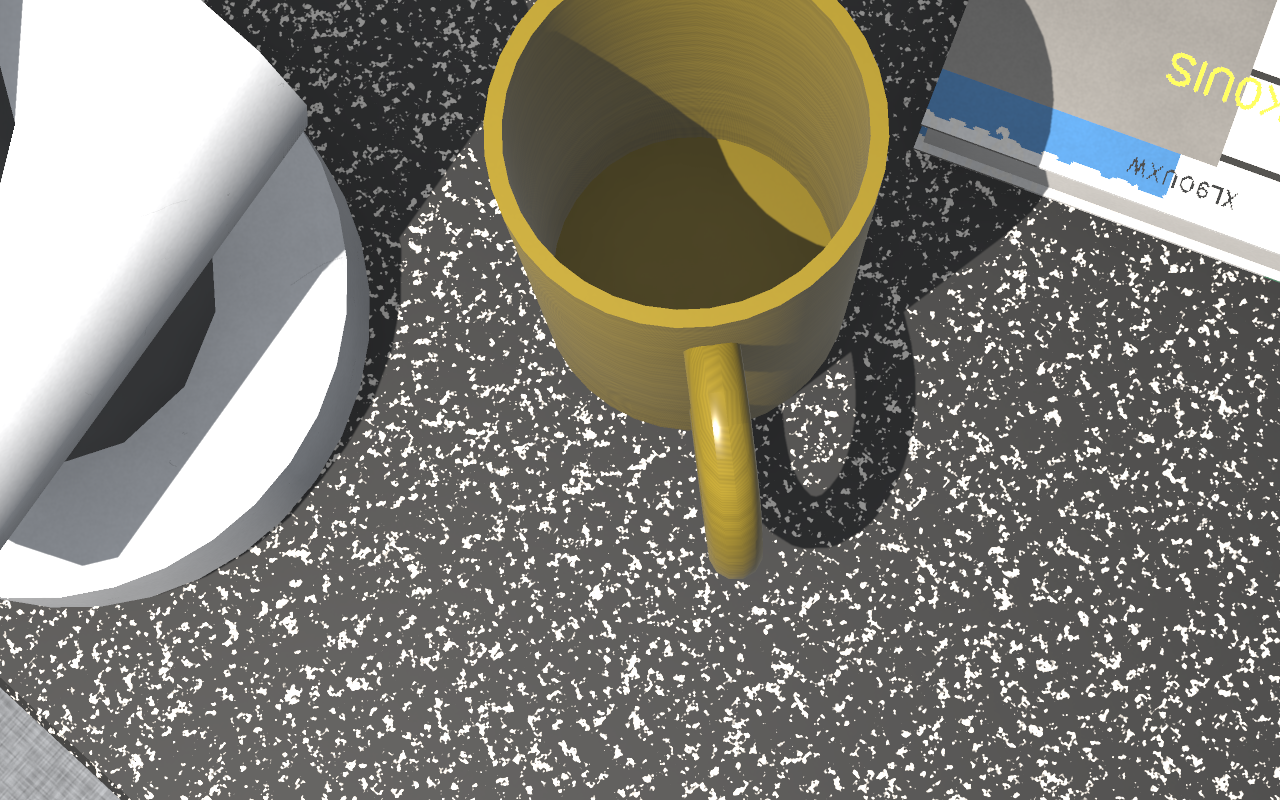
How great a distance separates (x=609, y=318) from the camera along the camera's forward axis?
34.1cm

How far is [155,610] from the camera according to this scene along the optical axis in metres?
0.443

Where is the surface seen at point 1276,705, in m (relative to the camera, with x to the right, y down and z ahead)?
(0.131, 0.063, 0.430)

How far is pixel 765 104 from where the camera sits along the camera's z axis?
415mm

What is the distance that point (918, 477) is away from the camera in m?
0.441

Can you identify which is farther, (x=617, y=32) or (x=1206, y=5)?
(x=1206, y=5)

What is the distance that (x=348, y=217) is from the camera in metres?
0.441

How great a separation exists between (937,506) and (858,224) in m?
0.117

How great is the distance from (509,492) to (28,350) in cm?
14.1

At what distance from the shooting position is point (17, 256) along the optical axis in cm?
31.6

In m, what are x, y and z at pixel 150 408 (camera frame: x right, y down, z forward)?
(-0.096, 0.002, 0.409)

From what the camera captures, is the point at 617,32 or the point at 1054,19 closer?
the point at 617,32

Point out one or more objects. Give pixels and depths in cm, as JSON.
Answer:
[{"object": "mug", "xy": [691, 210], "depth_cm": 44.8}]

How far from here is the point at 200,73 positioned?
0.325 m

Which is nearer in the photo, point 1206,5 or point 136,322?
point 136,322

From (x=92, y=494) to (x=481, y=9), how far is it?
137 mm

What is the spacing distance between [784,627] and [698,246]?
8.3 cm

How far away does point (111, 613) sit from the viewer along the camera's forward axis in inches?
17.44
